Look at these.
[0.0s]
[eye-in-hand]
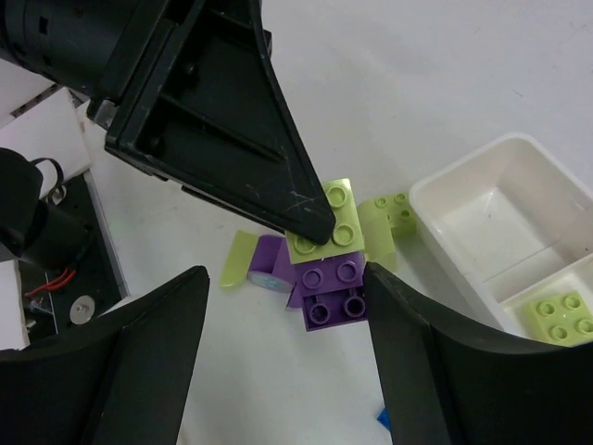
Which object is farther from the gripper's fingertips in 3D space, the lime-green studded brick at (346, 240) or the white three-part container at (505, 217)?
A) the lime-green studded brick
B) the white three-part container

B

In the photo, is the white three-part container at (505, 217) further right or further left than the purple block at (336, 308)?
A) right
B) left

A

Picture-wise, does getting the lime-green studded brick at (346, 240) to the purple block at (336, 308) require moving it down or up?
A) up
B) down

B

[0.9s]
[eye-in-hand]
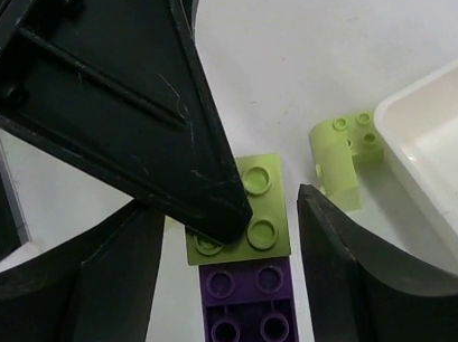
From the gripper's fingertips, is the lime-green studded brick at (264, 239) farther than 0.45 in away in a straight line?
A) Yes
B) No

A

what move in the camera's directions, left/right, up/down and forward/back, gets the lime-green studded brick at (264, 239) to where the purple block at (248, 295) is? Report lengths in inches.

Left by 0.2 in, down by 0.7 in, forward by 0.0 in

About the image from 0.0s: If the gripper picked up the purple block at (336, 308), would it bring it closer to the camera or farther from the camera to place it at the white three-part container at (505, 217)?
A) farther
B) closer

A

